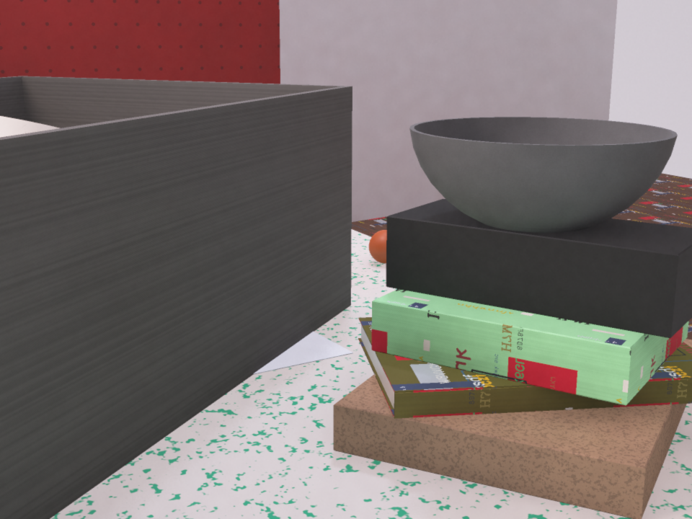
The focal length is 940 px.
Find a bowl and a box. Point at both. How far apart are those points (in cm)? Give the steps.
Bowl: at (541, 171), depth: about 57.0 cm
Box: at (547, 268), depth: about 61.7 cm
Gap across the image: about 6.1 cm
Depth gap = 61.7 - 57.0 = 4.7 cm
Straight-line distance = sqrt(gap across the image^2 + depth gap^2) = sqrt(6.1^2 + 4.7^2) = 7.7 cm
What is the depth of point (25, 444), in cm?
51.6
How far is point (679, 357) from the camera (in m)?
0.659
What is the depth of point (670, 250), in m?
0.578
